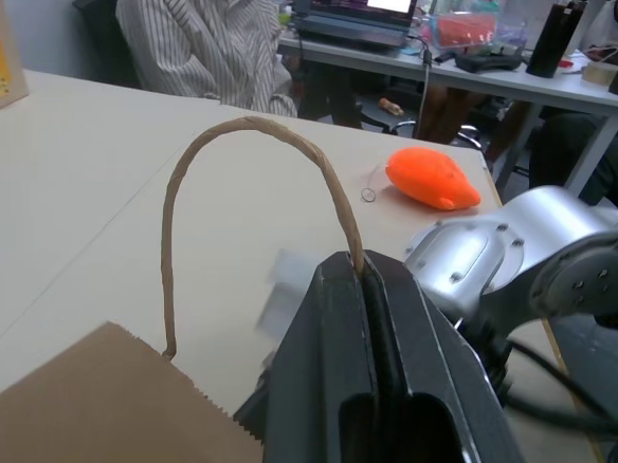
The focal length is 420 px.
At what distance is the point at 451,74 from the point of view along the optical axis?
1052mm

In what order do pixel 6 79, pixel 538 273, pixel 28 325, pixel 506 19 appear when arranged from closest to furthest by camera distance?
pixel 538 273 < pixel 28 325 < pixel 6 79 < pixel 506 19

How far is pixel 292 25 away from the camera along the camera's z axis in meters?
1.17

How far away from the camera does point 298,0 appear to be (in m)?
1.29

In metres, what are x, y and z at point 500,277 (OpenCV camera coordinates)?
(0.094, 0.023, 0.206)

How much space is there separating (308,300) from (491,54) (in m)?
1.21

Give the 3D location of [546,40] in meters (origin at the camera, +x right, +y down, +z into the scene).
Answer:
(0.595, -0.480, 1.045)

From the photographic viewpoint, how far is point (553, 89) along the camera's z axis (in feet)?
3.33

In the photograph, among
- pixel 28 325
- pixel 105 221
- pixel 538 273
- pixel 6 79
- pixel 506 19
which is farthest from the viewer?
pixel 506 19

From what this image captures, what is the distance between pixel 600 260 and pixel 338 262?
0.19 meters

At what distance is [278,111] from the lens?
111.1 centimetres

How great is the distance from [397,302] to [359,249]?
0.02 metres

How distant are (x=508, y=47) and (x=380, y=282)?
4.213ft

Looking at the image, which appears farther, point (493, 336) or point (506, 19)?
point (506, 19)

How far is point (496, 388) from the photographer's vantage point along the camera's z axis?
0.729 feet

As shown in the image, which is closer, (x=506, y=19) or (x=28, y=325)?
(x=28, y=325)

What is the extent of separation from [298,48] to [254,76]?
19.3cm

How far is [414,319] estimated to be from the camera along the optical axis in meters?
0.07

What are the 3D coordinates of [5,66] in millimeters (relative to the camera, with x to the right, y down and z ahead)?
(-463, -253, 634)

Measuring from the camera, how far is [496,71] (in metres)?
1.08

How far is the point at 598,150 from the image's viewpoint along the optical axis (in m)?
1.04

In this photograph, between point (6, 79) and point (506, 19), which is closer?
point (6, 79)

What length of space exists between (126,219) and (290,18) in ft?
3.24
